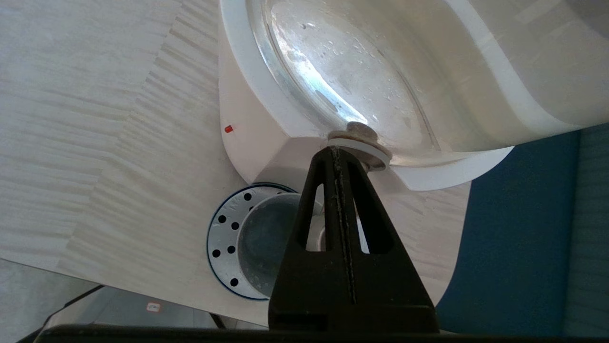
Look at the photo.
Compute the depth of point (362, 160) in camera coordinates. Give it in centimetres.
About 13.9 cm
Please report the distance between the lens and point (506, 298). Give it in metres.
About 0.791 m
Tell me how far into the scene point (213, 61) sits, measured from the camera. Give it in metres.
About 0.383 m
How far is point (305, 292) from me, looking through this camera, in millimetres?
About 72 mm
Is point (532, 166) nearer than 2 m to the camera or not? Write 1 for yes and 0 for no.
1
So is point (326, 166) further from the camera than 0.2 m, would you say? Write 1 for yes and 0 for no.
0
